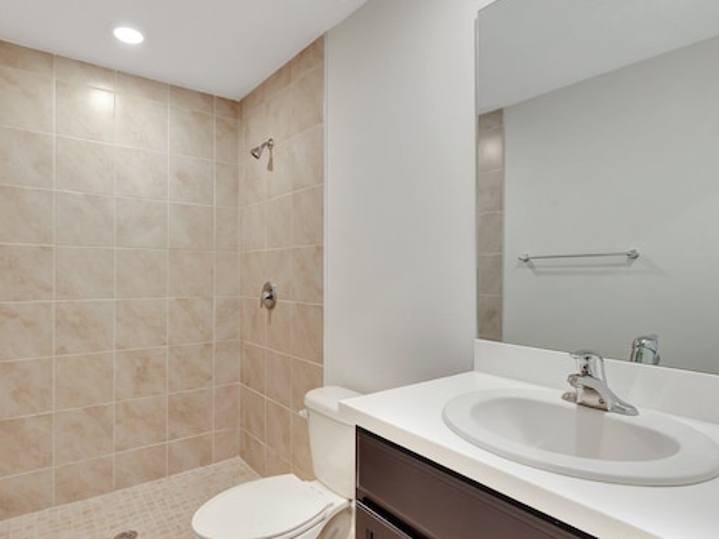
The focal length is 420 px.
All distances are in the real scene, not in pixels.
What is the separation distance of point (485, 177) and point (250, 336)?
1728 millimetres

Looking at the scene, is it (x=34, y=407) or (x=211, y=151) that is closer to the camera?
(x=34, y=407)

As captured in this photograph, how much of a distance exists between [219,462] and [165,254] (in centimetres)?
133

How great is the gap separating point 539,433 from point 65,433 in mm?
2220

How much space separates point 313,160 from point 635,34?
130 cm

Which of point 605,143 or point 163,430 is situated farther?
point 163,430

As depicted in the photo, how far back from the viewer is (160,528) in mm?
1909

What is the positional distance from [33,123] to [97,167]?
334 mm

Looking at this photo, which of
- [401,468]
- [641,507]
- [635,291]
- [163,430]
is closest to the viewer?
[641,507]

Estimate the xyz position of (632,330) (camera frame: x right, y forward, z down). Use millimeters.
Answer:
(626, 1065, 143)

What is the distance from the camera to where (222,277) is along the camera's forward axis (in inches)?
101

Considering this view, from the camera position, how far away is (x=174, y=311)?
2376 millimetres

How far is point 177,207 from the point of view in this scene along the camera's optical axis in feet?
7.84

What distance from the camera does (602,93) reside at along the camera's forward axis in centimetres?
114

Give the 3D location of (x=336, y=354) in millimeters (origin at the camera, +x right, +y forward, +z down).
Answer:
(-114, 1917, 388)

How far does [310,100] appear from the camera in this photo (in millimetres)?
2082

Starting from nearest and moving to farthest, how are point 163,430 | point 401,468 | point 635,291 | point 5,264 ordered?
1. point 401,468
2. point 635,291
3. point 5,264
4. point 163,430

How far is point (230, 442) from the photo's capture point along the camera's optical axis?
8.51 feet

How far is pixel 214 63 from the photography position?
2.18m

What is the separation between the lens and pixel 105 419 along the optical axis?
2.14m

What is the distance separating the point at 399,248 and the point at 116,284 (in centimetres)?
158

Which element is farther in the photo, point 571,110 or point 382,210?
point 382,210

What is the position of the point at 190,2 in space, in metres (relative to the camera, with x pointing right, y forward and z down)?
(-0.70, 1.68, -1.09)
